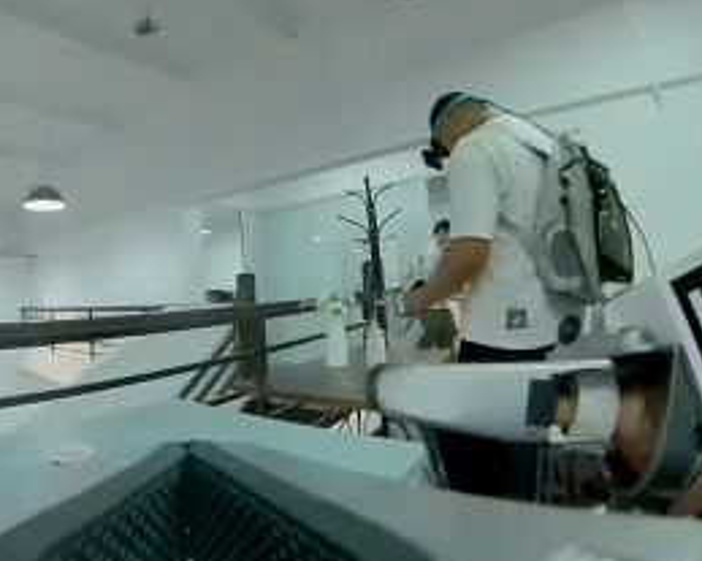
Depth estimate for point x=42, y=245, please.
about 5.428 meters

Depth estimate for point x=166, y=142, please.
about 4.486 meters

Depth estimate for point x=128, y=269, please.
about 4.853 meters

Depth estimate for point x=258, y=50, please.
about 3.987 meters

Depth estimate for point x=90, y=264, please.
about 5.081 meters

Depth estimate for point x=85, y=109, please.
about 4.145 meters

